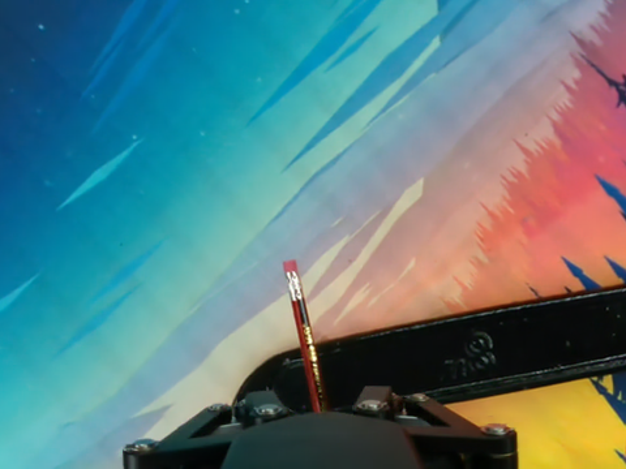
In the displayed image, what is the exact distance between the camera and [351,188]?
344 mm

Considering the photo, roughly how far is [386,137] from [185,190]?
12.3 cm

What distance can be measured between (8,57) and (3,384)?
20.1 centimetres

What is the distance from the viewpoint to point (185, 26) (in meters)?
0.352

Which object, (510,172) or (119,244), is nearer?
(510,172)

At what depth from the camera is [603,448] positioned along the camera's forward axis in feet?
1.075

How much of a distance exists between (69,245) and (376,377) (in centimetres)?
20.1

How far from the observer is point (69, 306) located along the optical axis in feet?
1.195

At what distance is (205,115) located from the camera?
0.352 meters

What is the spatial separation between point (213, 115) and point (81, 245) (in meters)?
0.113

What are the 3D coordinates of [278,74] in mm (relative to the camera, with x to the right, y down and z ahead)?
(-20, -93, 347)

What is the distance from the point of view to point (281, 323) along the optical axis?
0.349 meters

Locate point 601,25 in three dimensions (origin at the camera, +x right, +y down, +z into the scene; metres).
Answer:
(0.160, -0.116, 0.325)

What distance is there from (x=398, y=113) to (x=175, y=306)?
175 mm

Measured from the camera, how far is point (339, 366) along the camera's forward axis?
1.088ft

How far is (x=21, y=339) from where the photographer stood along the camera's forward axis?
0.368 m

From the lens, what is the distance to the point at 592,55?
12.84 inches

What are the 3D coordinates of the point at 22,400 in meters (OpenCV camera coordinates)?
(-0.179, 0.103, 0.368)

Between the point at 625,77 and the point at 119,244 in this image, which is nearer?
the point at 625,77

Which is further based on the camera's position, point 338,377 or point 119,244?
point 119,244

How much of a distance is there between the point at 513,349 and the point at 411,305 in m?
0.060
